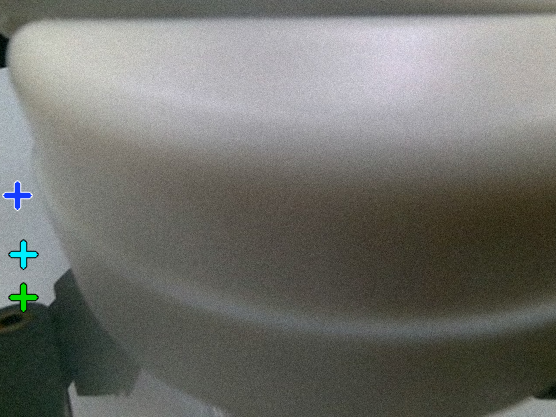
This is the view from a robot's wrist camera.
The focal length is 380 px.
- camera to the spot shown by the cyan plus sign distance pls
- ~16.7 cm
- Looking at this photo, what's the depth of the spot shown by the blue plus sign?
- ~20.0 cm
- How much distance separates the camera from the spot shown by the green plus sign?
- ~14.9 cm
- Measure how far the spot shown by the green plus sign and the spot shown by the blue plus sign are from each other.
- ~7.7 cm
